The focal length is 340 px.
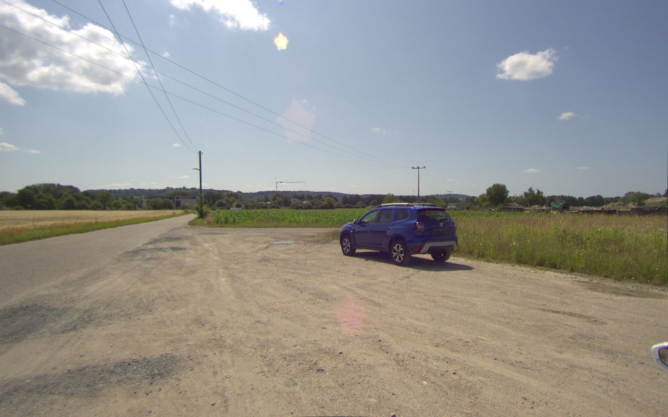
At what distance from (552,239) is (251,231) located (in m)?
15.3

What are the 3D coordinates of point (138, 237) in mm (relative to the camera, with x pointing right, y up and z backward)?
(-9464, -1217, -16385)

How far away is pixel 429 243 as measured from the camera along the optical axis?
8946 millimetres

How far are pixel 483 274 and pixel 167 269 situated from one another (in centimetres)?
734

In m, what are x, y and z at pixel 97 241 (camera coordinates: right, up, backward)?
(-9.76, -1.19, -13.98)

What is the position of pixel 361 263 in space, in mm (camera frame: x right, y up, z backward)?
(656, -1344, -9025)

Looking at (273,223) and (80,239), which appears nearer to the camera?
(80,239)

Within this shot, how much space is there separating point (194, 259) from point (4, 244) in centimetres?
872

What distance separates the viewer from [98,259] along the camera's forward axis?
974 centimetres

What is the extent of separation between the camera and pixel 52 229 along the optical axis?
17.6m

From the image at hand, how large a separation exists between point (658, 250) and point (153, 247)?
15.0 metres

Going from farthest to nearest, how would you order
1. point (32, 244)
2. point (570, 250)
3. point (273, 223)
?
point (273, 223)
point (32, 244)
point (570, 250)

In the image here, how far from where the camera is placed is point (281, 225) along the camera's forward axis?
24.9 metres

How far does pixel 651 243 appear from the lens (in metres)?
8.91

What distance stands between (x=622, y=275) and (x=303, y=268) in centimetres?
736

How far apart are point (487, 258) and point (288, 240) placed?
839 cm

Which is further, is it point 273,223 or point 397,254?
point 273,223

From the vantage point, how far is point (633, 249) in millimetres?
8137

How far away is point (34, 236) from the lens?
50.2 feet

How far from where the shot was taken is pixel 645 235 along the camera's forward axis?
9.13 metres

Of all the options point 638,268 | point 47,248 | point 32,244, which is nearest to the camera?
point 638,268

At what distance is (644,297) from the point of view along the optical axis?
5938 millimetres

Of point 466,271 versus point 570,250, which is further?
point 570,250
